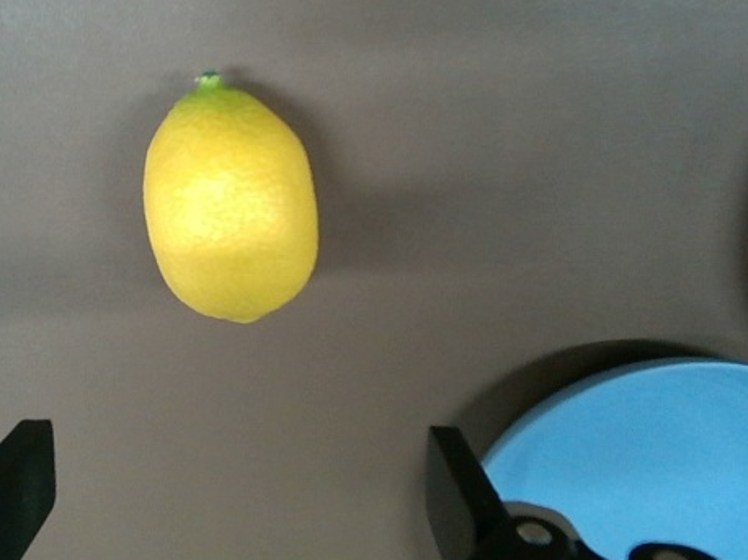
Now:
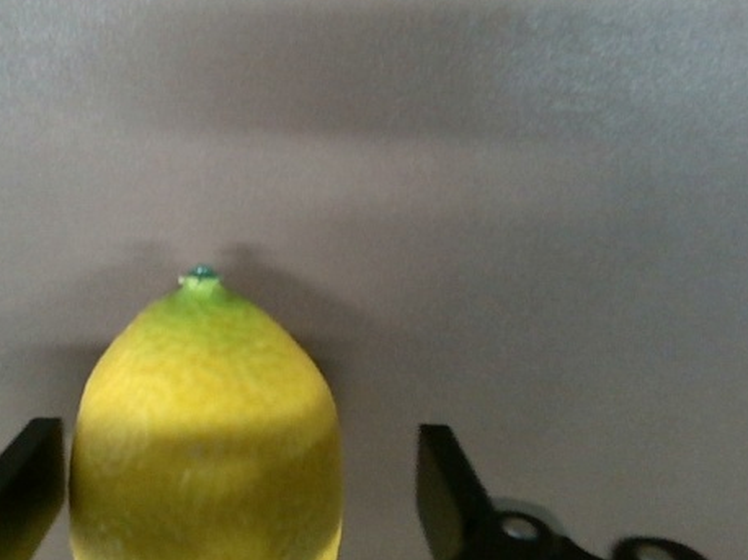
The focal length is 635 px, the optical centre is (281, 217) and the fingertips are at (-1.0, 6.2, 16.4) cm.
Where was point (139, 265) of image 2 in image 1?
[171, 92]
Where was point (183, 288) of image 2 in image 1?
[199, 83]
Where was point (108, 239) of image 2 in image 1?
[148, 70]
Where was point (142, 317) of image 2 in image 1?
[177, 105]
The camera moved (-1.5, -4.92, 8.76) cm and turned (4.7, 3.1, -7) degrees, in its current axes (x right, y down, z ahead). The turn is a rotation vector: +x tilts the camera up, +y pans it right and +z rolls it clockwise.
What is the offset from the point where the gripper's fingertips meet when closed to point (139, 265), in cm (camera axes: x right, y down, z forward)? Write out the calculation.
Match in image 1: (171, 92)
Lens distortion: small
Corrected for the turn = (171, 92) rotated by (-4.7, -3.1, 7) degrees = (150, 130)
Disparity in y = 130 - 265 = -135 px
Pixels from centre = 130 - 217 = -87 px
Depth = (focal length * move down - pixels from centre * move ahead) / disparity = (635 * (-4.92) - (-87) * 8.76) / (-135) = (-3124.2 - (-762.12)) / (-135) = -2362.08 / (-135) = 17.5 cm
Right of the camera = (x - centre x) * depth / focal length = (139 - 281) * 17.5 / 635 = -3.9 cm
Down from the camera = (y - centre y) * depth / focal length = (265 - 217) * 17.5 / 635 = 1.3 cm
Offset = (right, down, depth) - fingertips = (-3.9, 1.3, 17.5) - (-1.0, 6.2, 16.4) = (-2.9, -4.9, 1.1) cm
Between the fingers? no
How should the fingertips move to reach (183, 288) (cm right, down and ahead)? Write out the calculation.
Match in image 1: (199, 83)
Lens distortion: small
Corrected for the turn = (199, 83) rotated by (-4.7, -3.1, 7) degrees = (179, 125)
Disparity in y = 125 - 288 = -163 px
Pixels from centre = 125 - 217 = -92 px
Depth = (focal length * move down - pixels from centre * move ahead) / disparity = (635 * (-4.92) - (-92) * 8.76) / (-163) = (-3124.2 - (-805.92)) / (-163) = -2318.28 / (-163) = 14.2 cm
Right of the camera = (x - centre x) * depth / focal length = (183 - 281) * 14.2 / 635 = -2.2 cm
Down from the camera = (y - centre y) * depth / focal length = (288 - 217) * 14.2 / 635 = 1.6 cm
Offset = (right, down, depth) - fingertips = (-2.2, 1.6, 14.2) - (-1.0, 6.2, 16.4) = (-1.2, -4.6, -2.2) cm
Between the fingers? no
